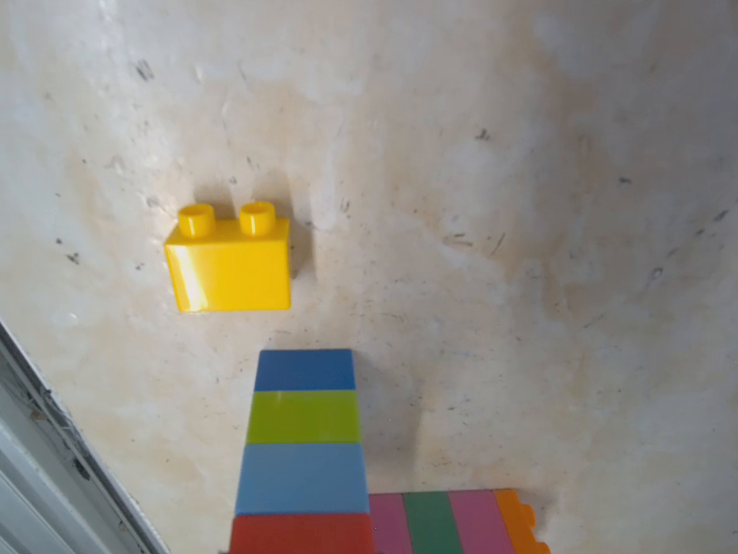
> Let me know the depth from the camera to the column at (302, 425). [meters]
0.107m.
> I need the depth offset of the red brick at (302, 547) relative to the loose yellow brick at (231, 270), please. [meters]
-0.027m.
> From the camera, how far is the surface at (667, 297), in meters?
0.142m.
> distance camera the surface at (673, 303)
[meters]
0.143m.
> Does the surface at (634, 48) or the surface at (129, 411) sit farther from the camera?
The surface at (129, 411).
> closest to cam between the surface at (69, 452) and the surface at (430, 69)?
The surface at (430, 69).
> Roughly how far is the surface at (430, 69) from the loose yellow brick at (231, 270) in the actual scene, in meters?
0.065m.
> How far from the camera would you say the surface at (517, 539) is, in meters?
0.162m.
